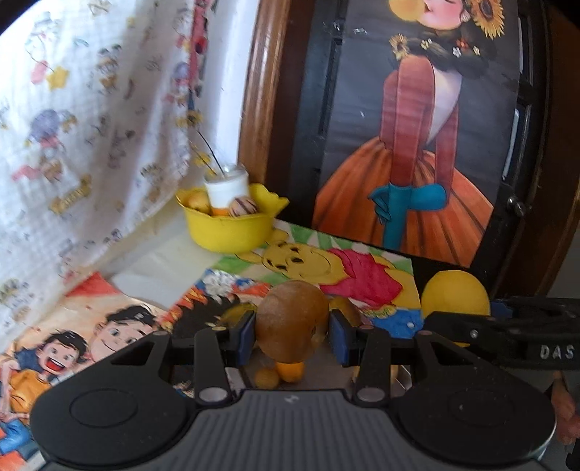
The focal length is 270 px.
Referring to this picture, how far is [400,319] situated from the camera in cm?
38.1

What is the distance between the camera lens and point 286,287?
0.15 metres

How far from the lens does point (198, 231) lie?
0.47m

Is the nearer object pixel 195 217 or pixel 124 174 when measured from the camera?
pixel 124 174

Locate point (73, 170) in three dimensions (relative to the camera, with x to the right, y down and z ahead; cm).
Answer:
(-25.7, -9.4, 22.6)

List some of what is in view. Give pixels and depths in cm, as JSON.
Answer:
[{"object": "yellow bowl", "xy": [227, 226], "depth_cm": 44.7}, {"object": "painted panel", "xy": [417, 127], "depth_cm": 66.9}, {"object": "white jar", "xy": [227, 187], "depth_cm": 45.0}, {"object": "round brown fruit", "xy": [292, 319], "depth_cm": 13.2}]

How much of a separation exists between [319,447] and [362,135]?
0.80m

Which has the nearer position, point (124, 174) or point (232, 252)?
point (124, 174)

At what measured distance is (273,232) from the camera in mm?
615

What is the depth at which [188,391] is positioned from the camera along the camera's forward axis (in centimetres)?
24.2

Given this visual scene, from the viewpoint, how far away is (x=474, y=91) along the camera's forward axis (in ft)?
1.86

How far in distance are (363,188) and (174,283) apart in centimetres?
60.9

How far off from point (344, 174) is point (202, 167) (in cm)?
42.9

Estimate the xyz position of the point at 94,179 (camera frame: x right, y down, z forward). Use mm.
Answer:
(-254, -92, 267)

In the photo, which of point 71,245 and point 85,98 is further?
point 71,245

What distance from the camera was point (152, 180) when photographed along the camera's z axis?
0.40 m

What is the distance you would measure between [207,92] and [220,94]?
50 mm

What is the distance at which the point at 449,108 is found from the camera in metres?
0.61
